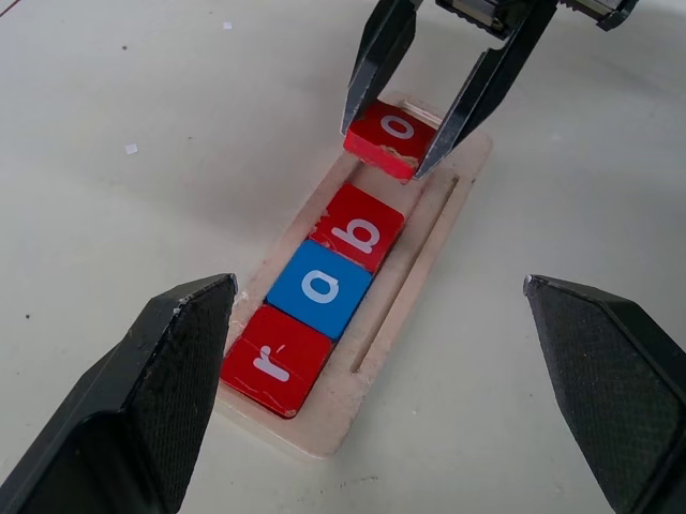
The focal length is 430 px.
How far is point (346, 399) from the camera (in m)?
0.154
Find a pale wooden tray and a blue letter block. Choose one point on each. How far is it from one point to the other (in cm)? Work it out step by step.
Pale wooden tray: pixel (430, 202), depth ≈ 19.3 cm
Blue letter block: pixel (319, 288), depth ≈ 16.6 cm
Offset in the image plane ≈ 6.1 cm
Depth offset = 19.3 − 16.6 = 2.7 cm
Total distance = √(offset in the image plane² + depth offset²) = √(6.1² + 2.7²) = 6.7 cm
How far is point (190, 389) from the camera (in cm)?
7.6
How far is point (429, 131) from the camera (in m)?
0.175
